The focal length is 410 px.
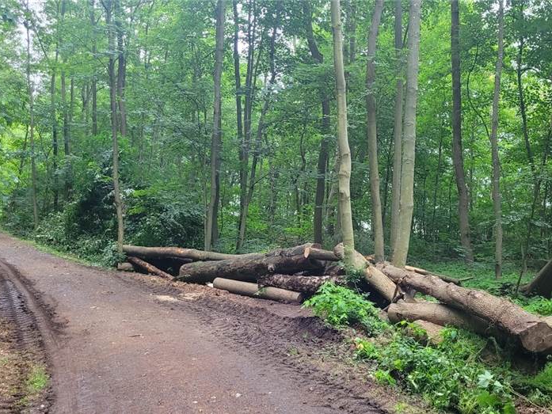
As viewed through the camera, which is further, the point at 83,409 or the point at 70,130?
the point at 70,130

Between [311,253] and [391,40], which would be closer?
[311,253]

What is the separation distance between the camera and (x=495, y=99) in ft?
44.4

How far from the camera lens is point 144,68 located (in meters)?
21.0

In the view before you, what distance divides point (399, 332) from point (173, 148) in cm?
1297

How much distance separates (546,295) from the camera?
942 cm

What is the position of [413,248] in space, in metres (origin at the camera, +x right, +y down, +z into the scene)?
(6.74, 2.06, 19.59)

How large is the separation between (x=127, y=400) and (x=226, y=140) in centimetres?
1364

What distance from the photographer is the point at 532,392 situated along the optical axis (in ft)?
14.9

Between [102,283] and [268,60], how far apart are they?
11623 mm

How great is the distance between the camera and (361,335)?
251 inches

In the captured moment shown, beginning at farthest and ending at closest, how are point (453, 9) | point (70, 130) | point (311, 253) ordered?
1. point (70, 130)
2. point (453, 9)
3. point (311, 253)

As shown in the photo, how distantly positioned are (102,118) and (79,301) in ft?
66.3

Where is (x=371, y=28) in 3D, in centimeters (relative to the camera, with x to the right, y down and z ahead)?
(295, -547, 1237)

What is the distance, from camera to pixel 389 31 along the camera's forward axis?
1887 cm

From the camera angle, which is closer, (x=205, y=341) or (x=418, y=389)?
(x=418, y=389)

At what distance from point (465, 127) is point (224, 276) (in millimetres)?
17017

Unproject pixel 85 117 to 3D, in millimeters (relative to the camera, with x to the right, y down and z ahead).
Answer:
(-12744, -6023, 28861)

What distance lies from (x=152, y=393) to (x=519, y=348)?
449cm

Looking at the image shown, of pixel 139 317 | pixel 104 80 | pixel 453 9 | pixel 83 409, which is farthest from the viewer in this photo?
pixel 104 80

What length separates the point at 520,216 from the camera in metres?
11.8

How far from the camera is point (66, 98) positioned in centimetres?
3127

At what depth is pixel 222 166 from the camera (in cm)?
1762
